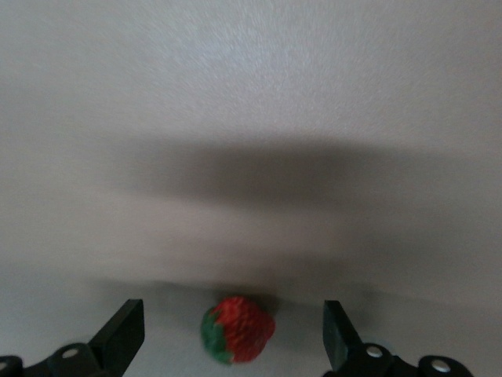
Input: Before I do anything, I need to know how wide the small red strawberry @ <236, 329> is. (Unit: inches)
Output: About 1.2 inches.
